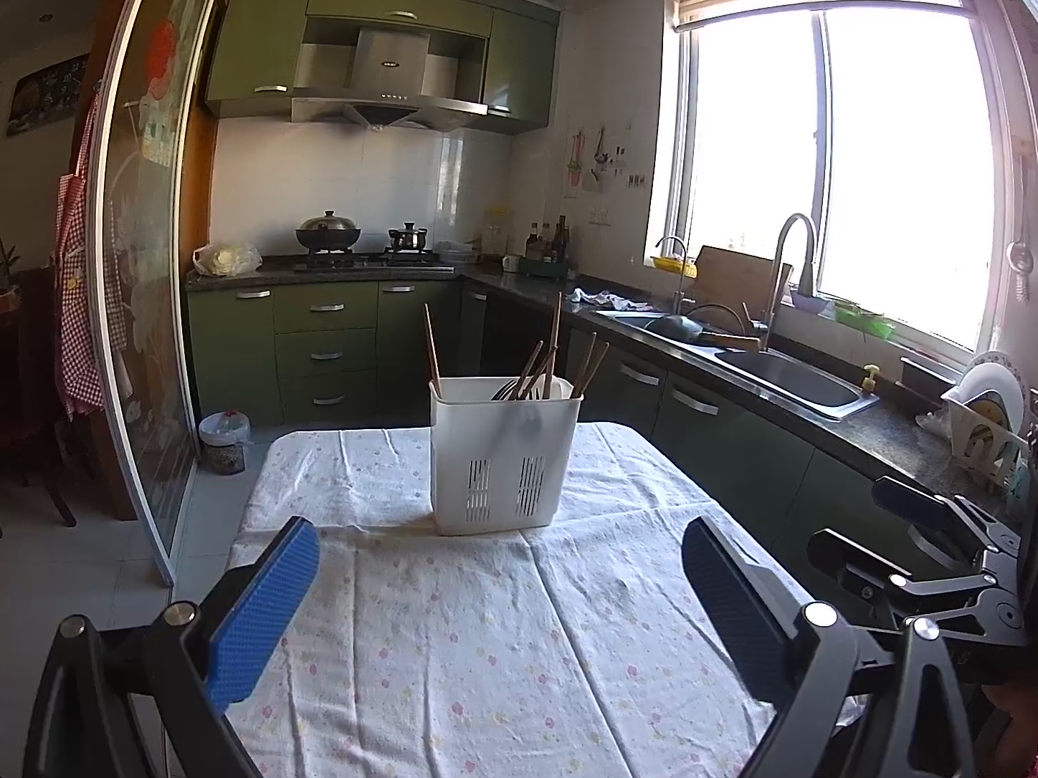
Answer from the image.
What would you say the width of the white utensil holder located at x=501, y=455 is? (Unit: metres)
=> Somewhere near 0.141 m.
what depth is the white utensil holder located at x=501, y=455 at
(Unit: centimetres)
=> Close to 42.8 cm.
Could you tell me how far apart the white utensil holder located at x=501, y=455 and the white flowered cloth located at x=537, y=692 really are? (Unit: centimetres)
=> ~22.4 cm
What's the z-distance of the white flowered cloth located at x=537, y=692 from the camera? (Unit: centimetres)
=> Roughly 28.4 cm.
